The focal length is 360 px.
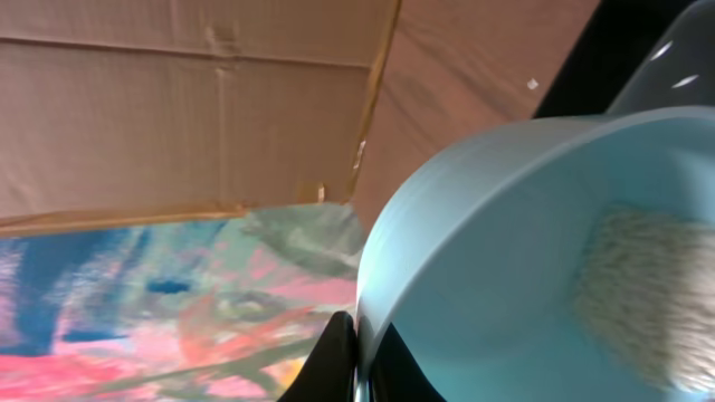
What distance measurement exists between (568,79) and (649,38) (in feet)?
0.124

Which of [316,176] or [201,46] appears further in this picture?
[316,176]

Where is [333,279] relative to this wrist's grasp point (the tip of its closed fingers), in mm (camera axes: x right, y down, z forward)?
(-51, 117, 604)

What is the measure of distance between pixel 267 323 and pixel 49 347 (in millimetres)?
340

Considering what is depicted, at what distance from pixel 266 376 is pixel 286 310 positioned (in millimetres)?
281

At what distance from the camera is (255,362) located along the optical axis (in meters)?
0.811

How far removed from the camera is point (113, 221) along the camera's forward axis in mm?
437

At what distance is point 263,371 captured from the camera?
2.786 feet

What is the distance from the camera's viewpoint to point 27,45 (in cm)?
29.8

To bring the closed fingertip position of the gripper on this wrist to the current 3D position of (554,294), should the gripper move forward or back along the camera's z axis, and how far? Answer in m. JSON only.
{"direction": "forward", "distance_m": 0.038}

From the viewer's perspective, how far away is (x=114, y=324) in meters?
0.572

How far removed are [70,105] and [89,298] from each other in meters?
0.317

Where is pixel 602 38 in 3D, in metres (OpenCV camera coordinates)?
(0.112, -0.075, 0.166)

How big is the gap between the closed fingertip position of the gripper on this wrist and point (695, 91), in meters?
0.181

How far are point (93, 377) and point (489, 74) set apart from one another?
0.803 meters

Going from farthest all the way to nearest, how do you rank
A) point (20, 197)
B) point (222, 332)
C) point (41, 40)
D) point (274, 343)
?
point (274, 343), point (222, 332), point (20, 197), point (41, 40)

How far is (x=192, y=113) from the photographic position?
1.257 feet

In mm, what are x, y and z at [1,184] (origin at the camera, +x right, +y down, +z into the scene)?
(-362, -17, 363)

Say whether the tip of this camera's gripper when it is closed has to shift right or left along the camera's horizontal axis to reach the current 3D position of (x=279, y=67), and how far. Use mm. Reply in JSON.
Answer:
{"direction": "left", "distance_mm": 85}

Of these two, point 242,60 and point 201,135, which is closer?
point 242,60

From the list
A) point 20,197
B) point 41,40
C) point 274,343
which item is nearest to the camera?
point 41,40

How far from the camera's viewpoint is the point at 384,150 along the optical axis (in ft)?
1.451

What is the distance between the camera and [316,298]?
0.724 meters

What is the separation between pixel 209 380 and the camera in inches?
31.21

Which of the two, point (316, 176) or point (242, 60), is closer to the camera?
point (242, 60)

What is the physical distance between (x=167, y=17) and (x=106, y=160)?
168 millimetres

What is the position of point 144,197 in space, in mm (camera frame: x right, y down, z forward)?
(-257, -5, 429)
